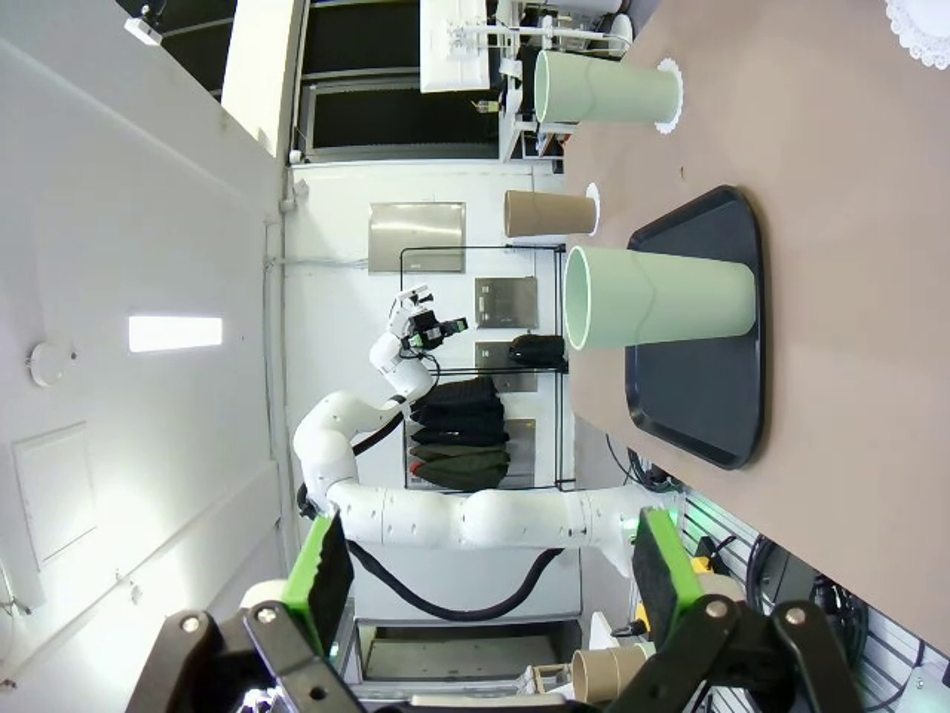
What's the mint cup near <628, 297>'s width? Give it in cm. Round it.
It's about 7 centimeters across.
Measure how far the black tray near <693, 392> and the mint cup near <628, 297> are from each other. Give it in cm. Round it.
The distance is about 21 centimeters.
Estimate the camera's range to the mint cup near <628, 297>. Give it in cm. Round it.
Somewhere near 40 centimeters.
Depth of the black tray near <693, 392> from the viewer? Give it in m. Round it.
It's about 0.55 meters away.
